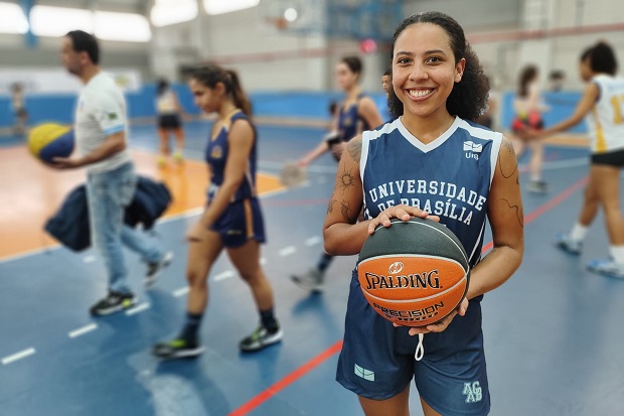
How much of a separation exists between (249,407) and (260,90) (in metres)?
20.8

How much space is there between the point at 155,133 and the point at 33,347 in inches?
564

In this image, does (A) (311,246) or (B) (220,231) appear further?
(A) (311,246)

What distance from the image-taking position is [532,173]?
7406 millimetres

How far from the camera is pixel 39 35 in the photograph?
20234mm

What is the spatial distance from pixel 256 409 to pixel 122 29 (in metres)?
24.1

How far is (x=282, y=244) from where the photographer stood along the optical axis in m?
5.41

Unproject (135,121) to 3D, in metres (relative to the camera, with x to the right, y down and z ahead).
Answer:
(-7.90, -3.87, 20.73)

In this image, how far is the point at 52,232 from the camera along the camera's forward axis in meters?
3.86

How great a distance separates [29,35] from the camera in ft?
64.1

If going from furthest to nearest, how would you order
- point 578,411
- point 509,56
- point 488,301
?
1. point 509,56
2. point 488,301
3. point 578,411

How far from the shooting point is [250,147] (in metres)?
2.86

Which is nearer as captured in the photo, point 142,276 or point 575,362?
point 575,362

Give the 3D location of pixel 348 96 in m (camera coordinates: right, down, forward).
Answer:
(0.31, -0.95, 3.96)

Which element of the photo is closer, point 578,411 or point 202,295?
point 578,411

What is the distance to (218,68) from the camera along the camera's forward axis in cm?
287

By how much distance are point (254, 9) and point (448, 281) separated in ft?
72.2

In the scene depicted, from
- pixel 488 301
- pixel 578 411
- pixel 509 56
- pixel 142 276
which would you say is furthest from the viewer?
pixel 509 56

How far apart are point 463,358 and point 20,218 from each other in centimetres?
687

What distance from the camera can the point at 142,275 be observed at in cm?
462

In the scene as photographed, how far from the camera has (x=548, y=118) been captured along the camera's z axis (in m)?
12.7

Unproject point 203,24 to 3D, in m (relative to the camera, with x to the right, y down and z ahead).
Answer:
(-5.42, -9.17, 23.22)

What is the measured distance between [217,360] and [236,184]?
1.25 meters
